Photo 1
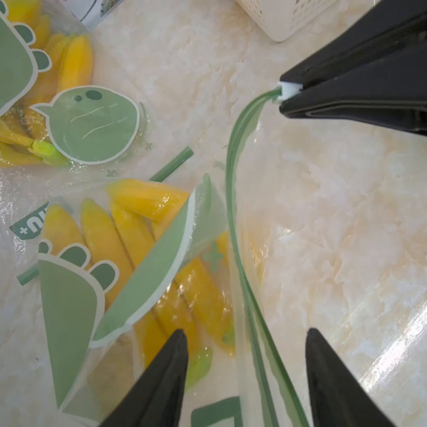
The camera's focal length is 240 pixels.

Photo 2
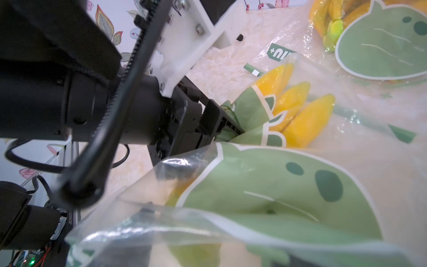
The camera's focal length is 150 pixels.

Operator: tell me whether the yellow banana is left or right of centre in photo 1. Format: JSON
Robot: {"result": "left"}
